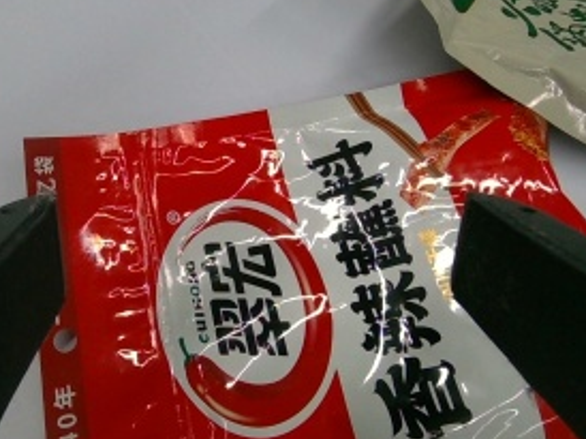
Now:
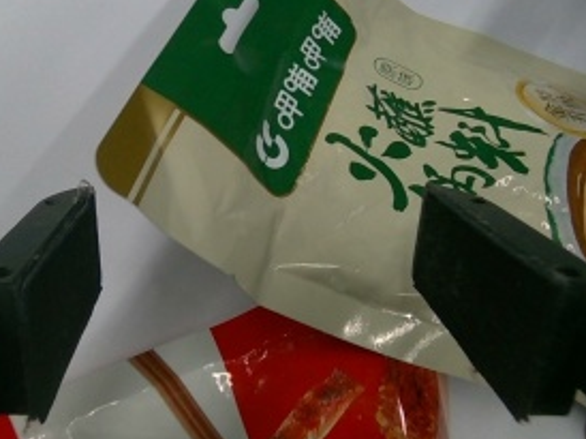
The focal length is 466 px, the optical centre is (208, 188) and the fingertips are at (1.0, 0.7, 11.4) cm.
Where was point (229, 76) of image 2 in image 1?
out of view
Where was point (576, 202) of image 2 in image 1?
out of view
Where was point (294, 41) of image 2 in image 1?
out of view
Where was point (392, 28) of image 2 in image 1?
out of view
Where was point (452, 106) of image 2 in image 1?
out of view
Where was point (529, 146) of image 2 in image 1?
out of view
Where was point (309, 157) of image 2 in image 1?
out of view
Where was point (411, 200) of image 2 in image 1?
[540, 34]
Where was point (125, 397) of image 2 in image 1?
[340, 116]
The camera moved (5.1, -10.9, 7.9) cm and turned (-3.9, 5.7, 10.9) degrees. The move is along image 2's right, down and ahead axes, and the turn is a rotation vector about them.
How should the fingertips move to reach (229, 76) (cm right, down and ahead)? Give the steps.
In image 1: out of view, so can't triangulate
Estimated depth ~ 11.9 cm
Right of the camera = (x - centre x) * depth / focal length = (229 - 208) * 11.9 / 466 = 0.5 cm
Down from the camera = (y - centre y) * depth / focal length = (76 - 188) * 11.9 / 466 = -2.9 cm
Offset = (right, down, depth) - fingertips = (0.5, -2.9, 11.9) - (1.0, 0.7, 11.4) = (-0.5, -3.6, 0.5) cm
Would the fingertips close on that exact spot? no
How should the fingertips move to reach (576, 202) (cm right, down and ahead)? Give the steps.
In image 1: out of view, so can't triangulate
Estimated depth ~ 12.4 cm
Right of the camera = (x - centre x) * depth / focal length = (576 - 208) * 12.4 / 466 = 9.8 cm
Down from the camera = (y - centre y) * depth / focal length = (202 - 188) * 12.4 / 466 = 0.4 cm
Offset = (right, down, depth) - fingertips = (9.8, 0.4, 12.4) - (1.0, 0.7, 11.4) = (8.8, -0.3, 1.0) cm
Would the fingertips close on that exact spot? no
